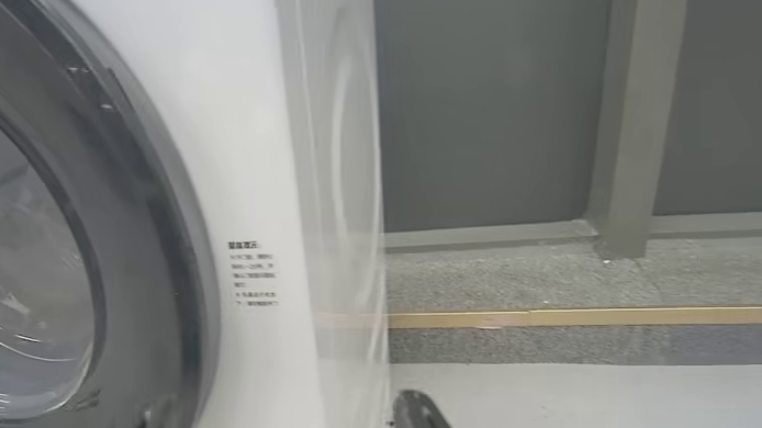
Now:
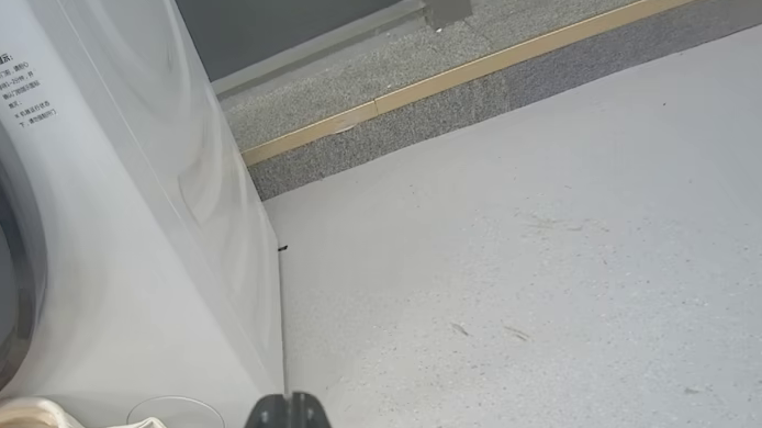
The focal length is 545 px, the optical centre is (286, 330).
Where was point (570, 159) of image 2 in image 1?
out of view
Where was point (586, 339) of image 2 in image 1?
out of view
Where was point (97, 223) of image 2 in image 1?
[264, 404]
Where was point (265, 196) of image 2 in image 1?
[384, 360]
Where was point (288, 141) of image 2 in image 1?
[426, 318]
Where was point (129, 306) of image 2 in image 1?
out of view
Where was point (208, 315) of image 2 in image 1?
out of view
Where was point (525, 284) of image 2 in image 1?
out of view
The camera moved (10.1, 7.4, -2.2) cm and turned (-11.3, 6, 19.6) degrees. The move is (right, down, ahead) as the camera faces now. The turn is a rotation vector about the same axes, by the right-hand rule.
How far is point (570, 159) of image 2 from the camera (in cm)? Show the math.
Same point in image 1: out of view, so can't triangulate
Depth by eye ≈ 85.8 cm
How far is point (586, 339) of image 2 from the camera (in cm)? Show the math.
Same point in image 1: out of view, so can't triangulate
Depth by eye ≈ 61.0 cm
